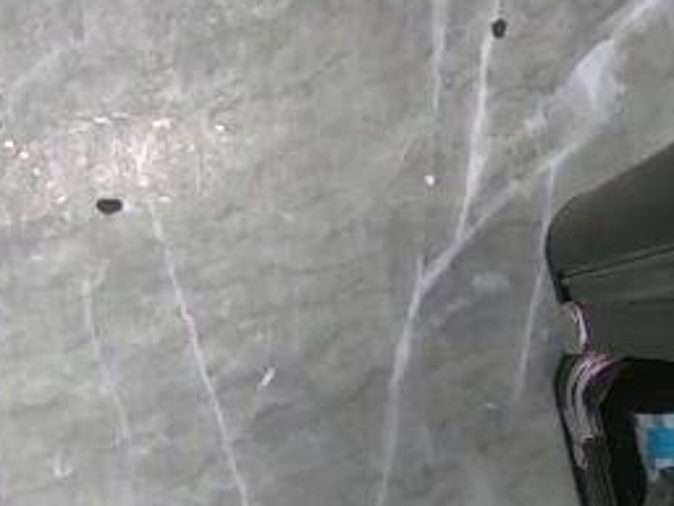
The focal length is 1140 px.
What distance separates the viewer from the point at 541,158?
27.9 centimetres

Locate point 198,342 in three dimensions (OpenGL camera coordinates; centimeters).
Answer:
(-3.4, -2.2, -27.8)

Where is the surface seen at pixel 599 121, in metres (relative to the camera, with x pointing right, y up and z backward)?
(0.064, 0.031, -0.279)

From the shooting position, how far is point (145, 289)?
278 mm

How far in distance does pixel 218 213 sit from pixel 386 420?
0.07m

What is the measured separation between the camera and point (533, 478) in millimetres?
282

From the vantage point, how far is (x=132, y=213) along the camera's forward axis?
0.28 meters

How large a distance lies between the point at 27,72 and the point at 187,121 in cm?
4.0

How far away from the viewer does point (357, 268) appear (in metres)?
0.28

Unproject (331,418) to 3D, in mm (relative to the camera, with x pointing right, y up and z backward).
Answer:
(-1, -41, -280)

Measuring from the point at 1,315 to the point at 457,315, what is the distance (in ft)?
0.37

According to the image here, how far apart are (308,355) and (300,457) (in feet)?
0.08

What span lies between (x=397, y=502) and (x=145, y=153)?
10.6 centimetres

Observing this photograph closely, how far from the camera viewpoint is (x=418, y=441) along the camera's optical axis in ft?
0.92

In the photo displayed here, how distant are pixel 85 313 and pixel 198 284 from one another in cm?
2.8

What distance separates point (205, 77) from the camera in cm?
27.6

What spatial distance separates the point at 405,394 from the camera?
0.28 m

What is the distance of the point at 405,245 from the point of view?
279mm
